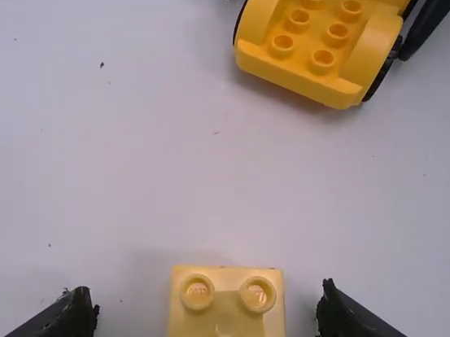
Question: Find: distance between gripper tips and the pale yellow block @ (227, 326).
Answer: 0.5 inches

